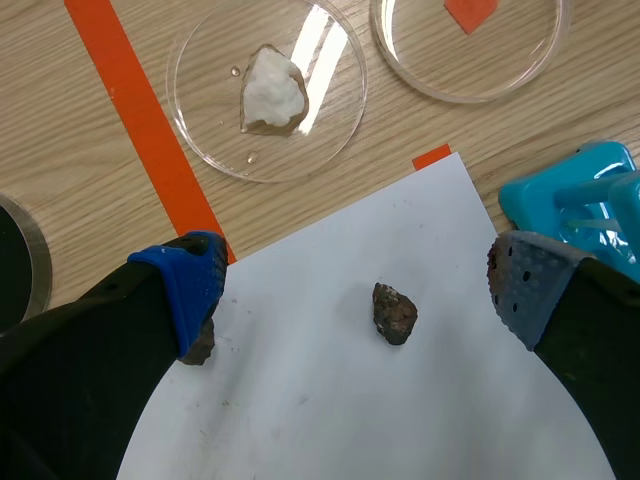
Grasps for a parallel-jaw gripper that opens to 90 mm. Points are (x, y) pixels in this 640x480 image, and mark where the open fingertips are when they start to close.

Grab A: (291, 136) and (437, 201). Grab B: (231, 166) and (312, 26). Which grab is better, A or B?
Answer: B

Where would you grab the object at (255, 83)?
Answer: [[219, 115], [327, 82]]

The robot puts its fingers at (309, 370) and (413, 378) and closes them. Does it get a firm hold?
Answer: No

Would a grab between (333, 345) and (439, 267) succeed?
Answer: Yes

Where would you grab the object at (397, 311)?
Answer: [[350, 313], [432, 309]]

